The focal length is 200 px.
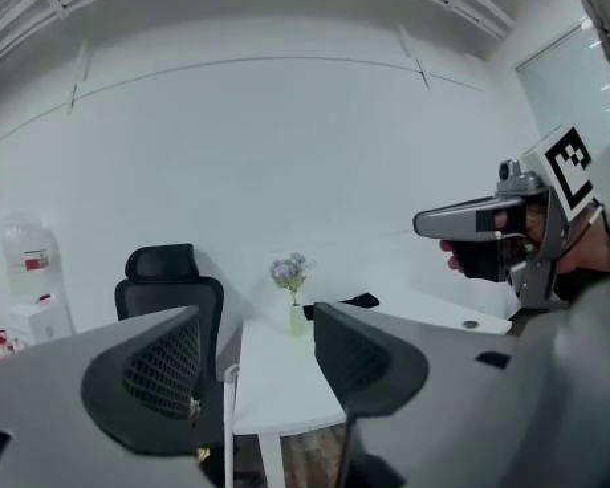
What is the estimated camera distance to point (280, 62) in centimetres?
84.9

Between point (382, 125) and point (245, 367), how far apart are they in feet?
4.326

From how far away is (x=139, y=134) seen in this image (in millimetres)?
704

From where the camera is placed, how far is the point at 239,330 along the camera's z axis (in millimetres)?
934

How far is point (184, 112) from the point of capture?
75.4 cm

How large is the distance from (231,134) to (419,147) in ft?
3.651

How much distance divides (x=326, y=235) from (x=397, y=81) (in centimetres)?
113.4

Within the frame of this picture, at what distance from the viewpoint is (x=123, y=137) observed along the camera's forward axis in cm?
67.9

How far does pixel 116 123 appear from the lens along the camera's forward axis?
0.651 m

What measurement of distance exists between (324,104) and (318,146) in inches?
10.32

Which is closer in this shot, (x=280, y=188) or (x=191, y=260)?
(x=191, y=260)

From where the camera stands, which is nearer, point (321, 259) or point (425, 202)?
point (321, 259)

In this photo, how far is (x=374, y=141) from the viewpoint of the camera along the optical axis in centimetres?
102.3

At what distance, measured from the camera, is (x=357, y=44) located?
964 mm

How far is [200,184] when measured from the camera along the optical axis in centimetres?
82.2

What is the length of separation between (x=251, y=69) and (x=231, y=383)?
52.67 inches

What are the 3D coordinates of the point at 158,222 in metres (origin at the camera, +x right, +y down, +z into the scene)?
(-0.695, -0.085, 0.789)

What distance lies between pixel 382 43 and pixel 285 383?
6.481 feet

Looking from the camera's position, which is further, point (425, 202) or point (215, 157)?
point (425, 202)

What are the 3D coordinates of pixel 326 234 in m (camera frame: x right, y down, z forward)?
(0.107, -0.047, 0.995)

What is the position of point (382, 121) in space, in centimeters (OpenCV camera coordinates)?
(48.3, -68.7, 102.9)
